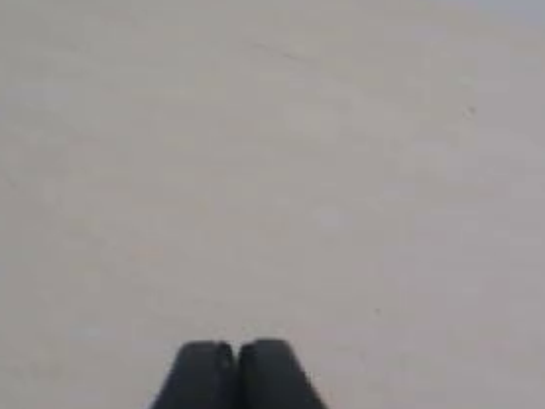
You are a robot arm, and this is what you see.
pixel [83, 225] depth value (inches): 15.5
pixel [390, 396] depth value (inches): 14.4
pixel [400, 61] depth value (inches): 21.8
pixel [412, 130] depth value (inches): 19.9
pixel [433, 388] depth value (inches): 14.8
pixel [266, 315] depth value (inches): 14.9
